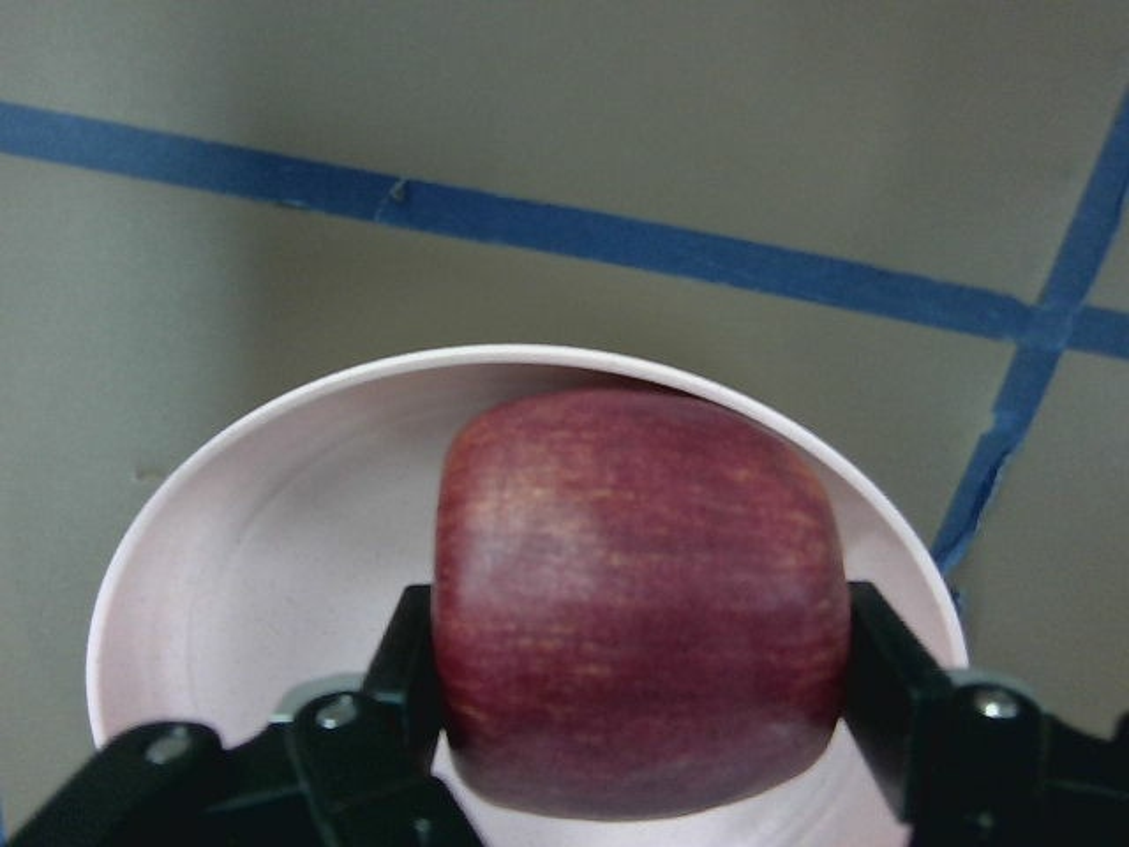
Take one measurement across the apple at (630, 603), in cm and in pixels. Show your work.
True span ≈ 6.5 cm
Opposite edges: (433, 603), (847, 603)
Apparent span = 847 - 433 = 414 px
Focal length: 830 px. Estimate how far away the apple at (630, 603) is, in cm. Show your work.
Depth = focal length × true span / apparent span = 830 × 6.5 / 414 = 13.0 cm
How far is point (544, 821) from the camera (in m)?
0.22
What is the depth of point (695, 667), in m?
0.12
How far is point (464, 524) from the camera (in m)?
0.13
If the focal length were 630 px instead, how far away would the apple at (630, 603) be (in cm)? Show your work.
Depth = focal length × true span / apparent span = 630 × 6.5 / 414 = 9.9 cm
